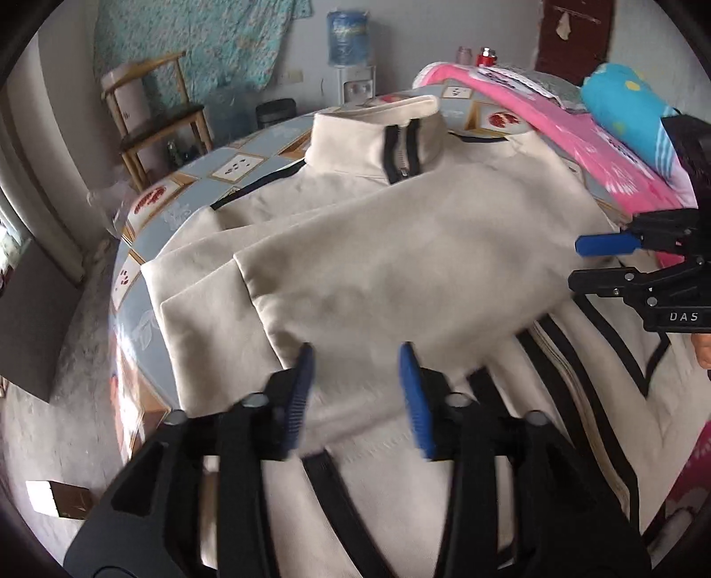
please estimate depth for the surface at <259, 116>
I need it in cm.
Roughly 120.2 cm
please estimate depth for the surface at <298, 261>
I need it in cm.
Roughly 18.8 cm
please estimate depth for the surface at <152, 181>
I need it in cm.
Roughly 112.6 cm
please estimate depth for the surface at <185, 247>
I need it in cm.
Roughly 19.5 cm
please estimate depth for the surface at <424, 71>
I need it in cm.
Roughly 58.2 cm
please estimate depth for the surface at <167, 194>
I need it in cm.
Roughly 29.3 cm
